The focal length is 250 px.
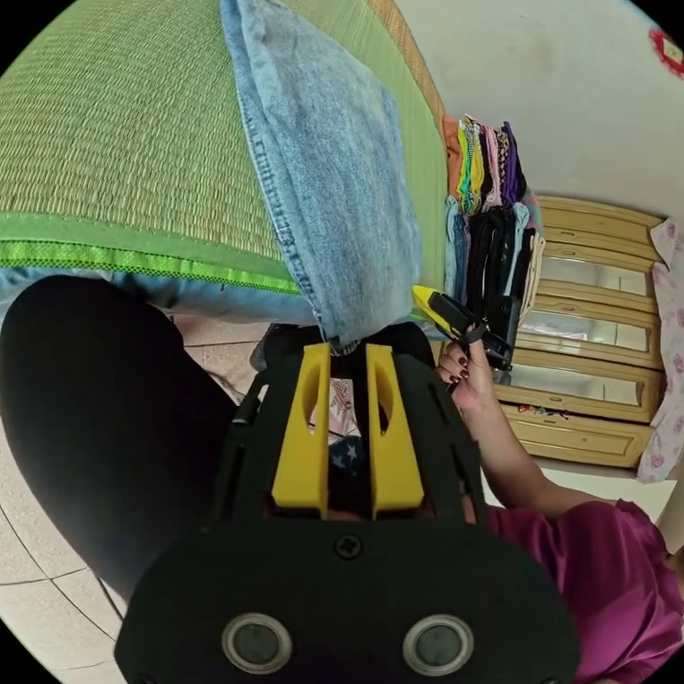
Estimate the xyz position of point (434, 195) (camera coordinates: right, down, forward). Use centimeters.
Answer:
(45.8, -74.3, 111.1)

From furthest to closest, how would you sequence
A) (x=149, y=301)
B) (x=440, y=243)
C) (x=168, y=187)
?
1. (x=440, y=243)
2. (x=149, y=301)
3. (x=168, y=187)

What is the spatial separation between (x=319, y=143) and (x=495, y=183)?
1.571m

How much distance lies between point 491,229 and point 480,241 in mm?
103

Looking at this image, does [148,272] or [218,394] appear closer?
[148,272]

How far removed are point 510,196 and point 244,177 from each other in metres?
1.662

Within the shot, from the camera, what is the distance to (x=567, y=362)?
215.9 centimetres

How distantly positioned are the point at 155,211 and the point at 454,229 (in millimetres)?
1529

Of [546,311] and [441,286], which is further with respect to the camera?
[546,311]

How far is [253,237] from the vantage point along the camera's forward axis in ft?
1.098

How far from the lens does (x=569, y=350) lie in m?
2.088

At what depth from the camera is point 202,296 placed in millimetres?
341

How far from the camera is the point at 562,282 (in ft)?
6.690

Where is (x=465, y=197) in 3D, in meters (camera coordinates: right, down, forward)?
(0.807, -0.967, 1.407)

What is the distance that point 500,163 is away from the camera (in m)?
1.208

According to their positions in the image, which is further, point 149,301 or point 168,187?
point 149,301

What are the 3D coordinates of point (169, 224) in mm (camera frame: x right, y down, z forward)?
(-197, -137, 234)

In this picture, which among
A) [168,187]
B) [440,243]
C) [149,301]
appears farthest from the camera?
[440,243]

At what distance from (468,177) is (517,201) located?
1.154ft

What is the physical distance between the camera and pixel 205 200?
263 millimetres

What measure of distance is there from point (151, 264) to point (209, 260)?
0.246 ft

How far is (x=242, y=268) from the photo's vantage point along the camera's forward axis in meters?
0.332

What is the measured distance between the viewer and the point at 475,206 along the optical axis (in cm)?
145.7
